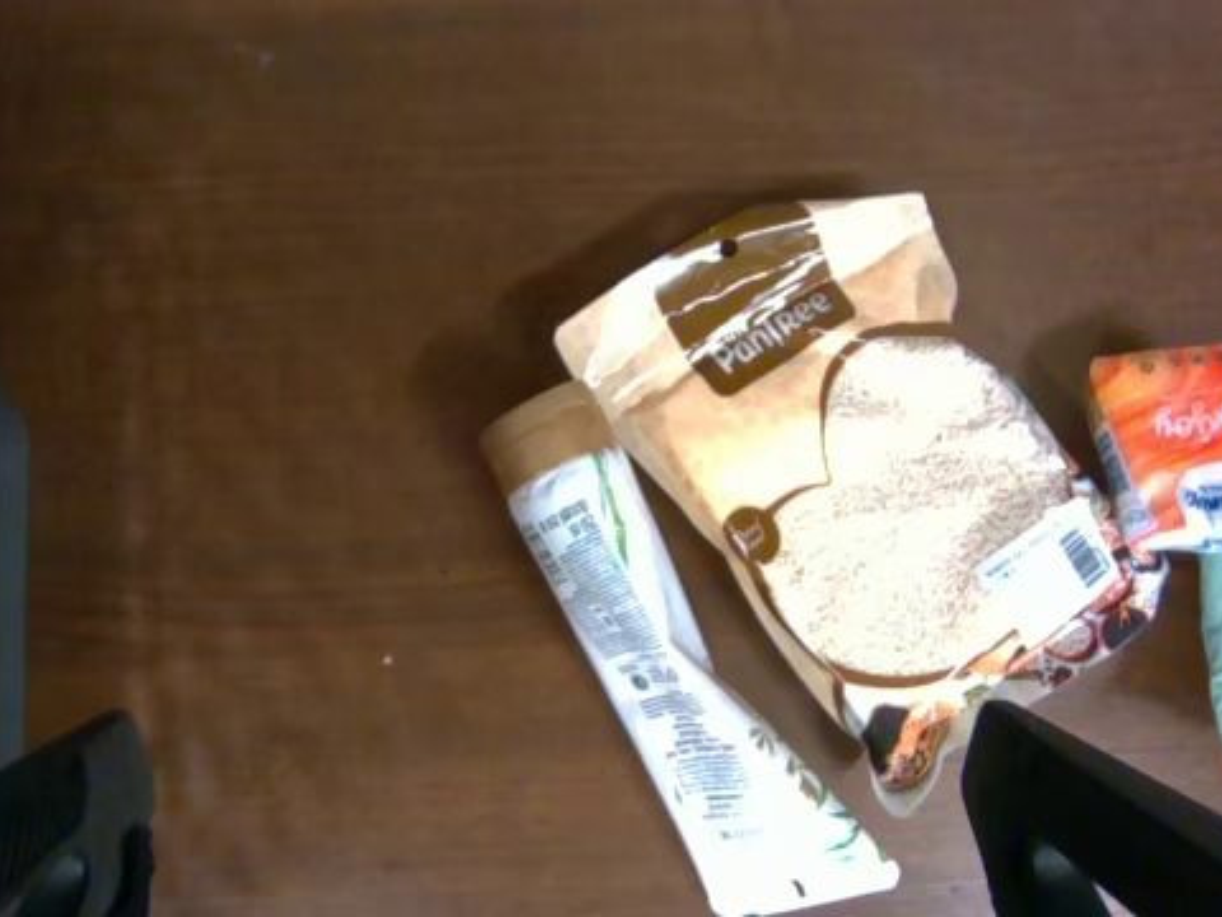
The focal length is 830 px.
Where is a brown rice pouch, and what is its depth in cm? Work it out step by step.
Location: (851, 454)
Endpoints: (708, 231), (1041, 694)
Size in pixels = sqrt((1041 - 708)^2 + (694 - 231)^2) = 570 px
Real size ≈ 22.4 cm
Distance from the camera = focal length * real size / size in pixels = 830 * 22.4 / 570 = 32.6 cm
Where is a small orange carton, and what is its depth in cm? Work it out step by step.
Location: (1202, 469)
Endpoints: (1181, 349), (1214, 548)
Size in pixels = sqrt((1214 - 1181)^2 + (548 - 349)^2) = 202 px
Real size ≈ 7.8 cm
Distance from the camera = focal length * real size / size in pixels = 830 * 7.8 / 202 = 32.0 cm
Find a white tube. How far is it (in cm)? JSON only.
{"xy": [782, 854], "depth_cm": 30.1}
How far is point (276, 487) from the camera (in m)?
0.346
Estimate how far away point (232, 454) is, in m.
0.347
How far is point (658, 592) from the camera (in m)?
0.292
